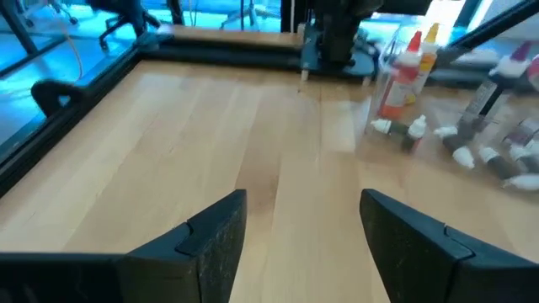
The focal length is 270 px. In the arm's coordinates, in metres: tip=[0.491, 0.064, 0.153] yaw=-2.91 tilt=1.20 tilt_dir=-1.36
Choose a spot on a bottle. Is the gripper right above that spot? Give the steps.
Bottle: pixel (397, 89)
Going straight down, the gripper lands: below the picture
Gap right in the picture: about 0.148 m
Gap up in the picture: about 0.233 m
Picture right, in the arm's axes = (cos(yaw), sin(yaw)) = (cos(-2.91), sin(-2.91)) = (-0.973, -0.230)
Picture up, in the arm's axes = (-sin(yaw), cos(yaw)) = (0.230, -0.973)
Move = gap right * picture right + gap up * picture up = 0.148 * (-0.973, -0.230) + 0.233 * (0.230, -0.973) = (-0.090, -0.261) m
New position = tip + move = (0.491, 0.064) + (-0.090, -0.261) = (0.401, -0.197) m
Length of the move = sqrt((-0.090)^2 + (-0.261)^2) = 0.276 m
Lined up (within 0.02 m)? 0.276 >= 0.02, so no
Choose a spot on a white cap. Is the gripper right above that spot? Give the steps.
White cap: pixel (418, 127)
Going straight down, the gripper lands: below the picture
Gap right in the picture: about 0.170 m
Gap up in the picture: about 0.197 m
Picture right, in the arm's axes = (cos(yaw), sin(yaw)) = (cos(-2.91), sin(-2.91)) = (-0.973, -0.230)
Picture up, in the arm's axes = (-sin(yaw), cos(yaw)) = (0.230, -0.973)
Move = gap right * picture right + gap up * picture up = 0.170 * (-0.973, -0.230) + 0.197 * (0.230, -0.973) = (-0.120, -0.231) m
New position = tip + move = (0.491, 0.064) + (-0.120, -0.231) = (0.371, -0.167) m
Length of the move = sqrt((-0.120)^2 + (-0.231)^2) = 0.260 m
Lined up (within 0.02 m)? 0.260 >= 0.02, so no
